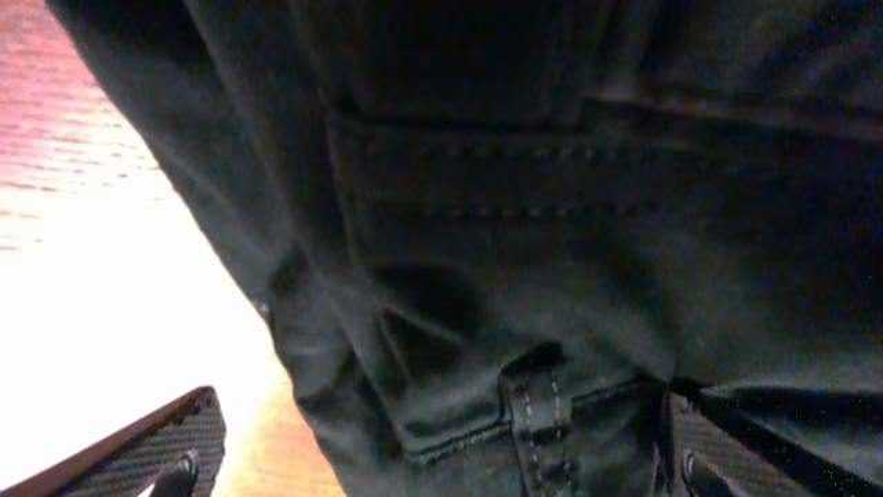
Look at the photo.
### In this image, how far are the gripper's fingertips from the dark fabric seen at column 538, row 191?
Approximately 5.2 cm

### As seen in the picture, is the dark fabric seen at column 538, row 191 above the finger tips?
Yes

